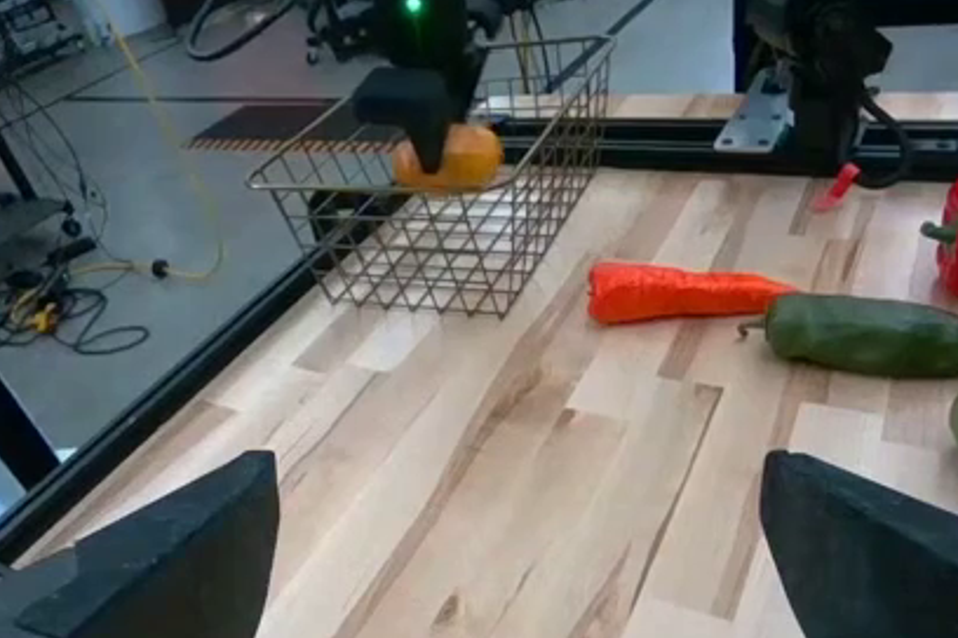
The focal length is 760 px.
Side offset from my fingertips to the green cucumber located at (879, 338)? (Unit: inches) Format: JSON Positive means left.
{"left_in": -9.1}
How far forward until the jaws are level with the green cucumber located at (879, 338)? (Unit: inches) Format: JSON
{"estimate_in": 12.4}
